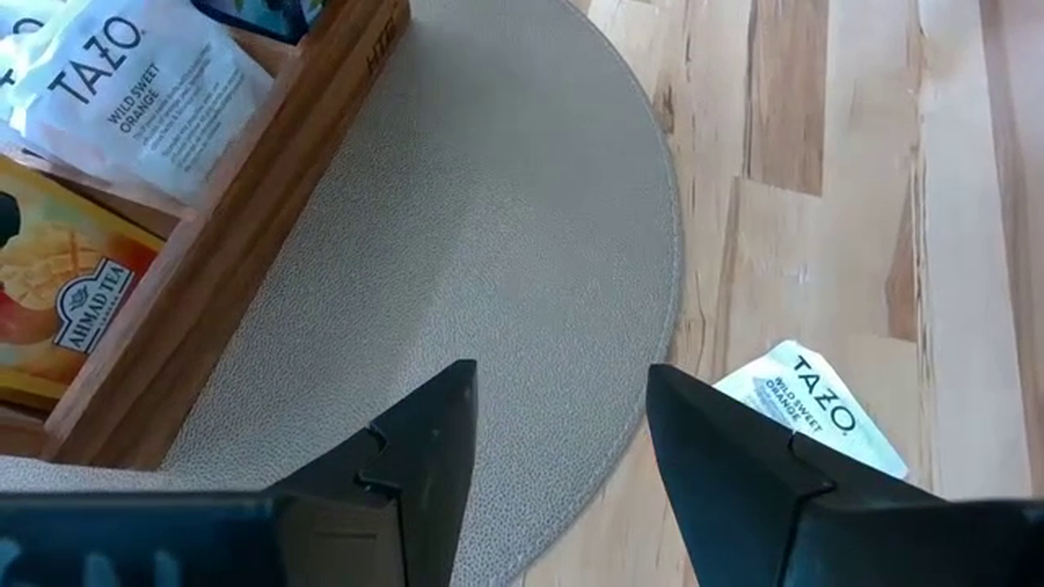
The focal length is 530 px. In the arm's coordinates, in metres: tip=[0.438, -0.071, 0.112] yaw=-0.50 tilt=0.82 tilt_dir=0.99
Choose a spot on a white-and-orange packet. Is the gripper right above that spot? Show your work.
White-and-orange packet: at (139, 90)
Going straight down, the gripper lands at: (533, 468)
Offset right in the picture ≈ -0.137 m
Offset up in the picture ≈ 0.110 m
Picture right, in the arm's axes = (cos(yaw), sin(yaw)) = (cos(-0.50), sin(-0.50)) = (0.878, -0.479)
Picture up, in the arm's axes = (-sin(yaw), cos(yaw)) = (0.479, 0.878)
Move = offset right * picture right + offset up * picture up = -0.137 * (0.878, -0.479) + 0.110 * (0.479, 0.878) = (-0.068, 0.162) m
Goal = tip + move = (0.438, -0.071) + (-0.068, 0.162) = (0.370, 0.091) m
Length of the move = sqrt((-0.068)^2 + 0.162^2) = 0.176 m
Lined up (within 0.02 m)? 0.176 >= 0.02, so no
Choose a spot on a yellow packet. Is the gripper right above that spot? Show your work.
Yellow packet: at (59, 302)
Going straight down, the gripper lands at: (533, 468)
Offset right in the picture ≈ -0.157 m
Offset up in the picture ≈ 0.044 m
Picture right, in the arm's axes = (cos(yaw), sin(yaw)) = (cos(-0.50), sin(-0.50)) = (0.878, -0.479)
Picture up, in the arm's axes = (-sin(yaw), cos(yaw)) = (0.479, 0.878)
Move = offset right * picture right + offset up * picture up = -0.157 * (0.878, -0.479) + 0.044 * (0.479, 0.878) = (-0.117, 0.114) m
Goal = tip + move = (0.438, -0.071) + (-0.117, 0.114) = (0.321, 0.043) m
Length of the move = sqrt((-0.117)^2 + 0.114^2) = 0.163 m
Lined up (within 0.02 m)? 0.163 >= 0.02, so no
